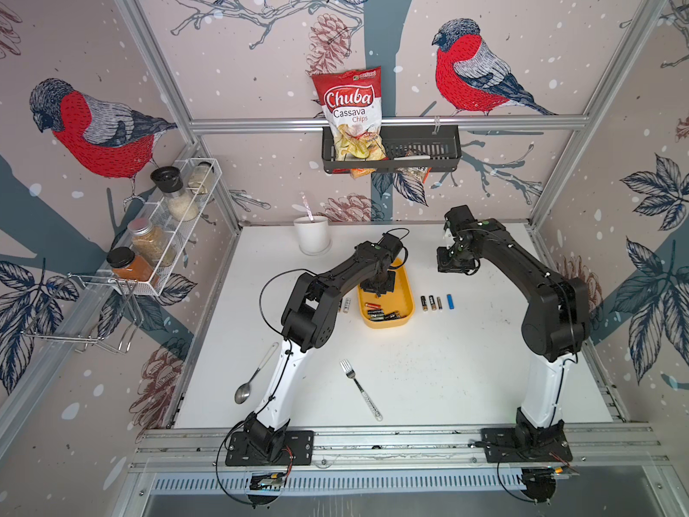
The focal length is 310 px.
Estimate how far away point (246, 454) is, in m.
0.736
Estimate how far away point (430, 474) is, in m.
0.717
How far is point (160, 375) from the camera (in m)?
0.837
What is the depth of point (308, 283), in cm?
61.4
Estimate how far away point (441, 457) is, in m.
0.738
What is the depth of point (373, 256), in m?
0.757
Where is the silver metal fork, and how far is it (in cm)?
(346, 364), 87.5 cm
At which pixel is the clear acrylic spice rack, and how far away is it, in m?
(178, 193), 0.763 m
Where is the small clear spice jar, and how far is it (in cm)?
(199, 179), 85.9 cm
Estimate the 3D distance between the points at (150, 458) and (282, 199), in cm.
82.4
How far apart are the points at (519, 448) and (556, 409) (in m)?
0.172
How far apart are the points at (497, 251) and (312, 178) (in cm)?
72.4
